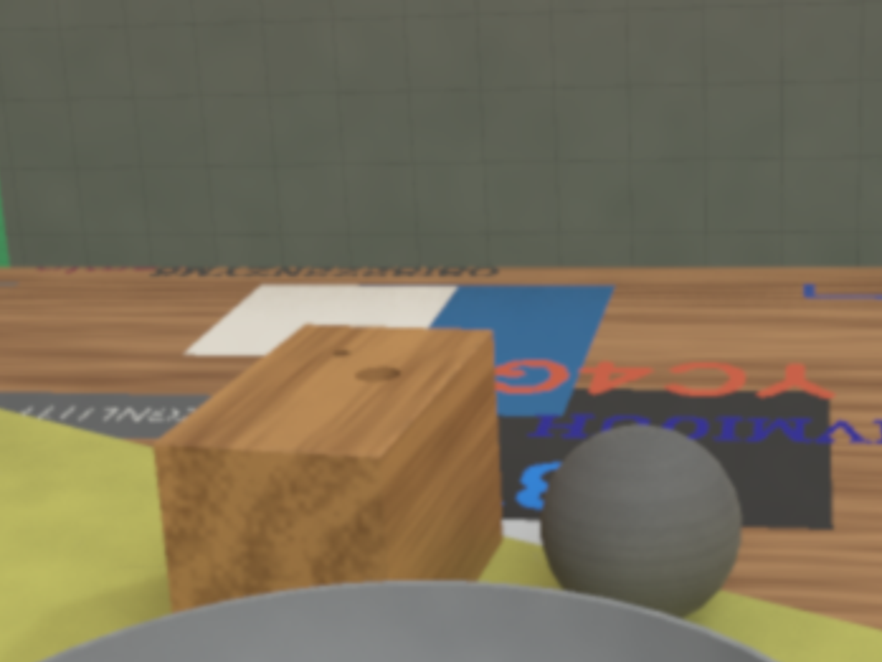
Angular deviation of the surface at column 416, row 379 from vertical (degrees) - 90 degrees
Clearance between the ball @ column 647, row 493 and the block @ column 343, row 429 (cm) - 1.8 cm
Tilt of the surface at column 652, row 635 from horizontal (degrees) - 83 degrees
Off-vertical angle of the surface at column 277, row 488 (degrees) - 0 degrees
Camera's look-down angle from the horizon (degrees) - 17 degrees
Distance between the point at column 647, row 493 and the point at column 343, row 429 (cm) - 5.8 cm
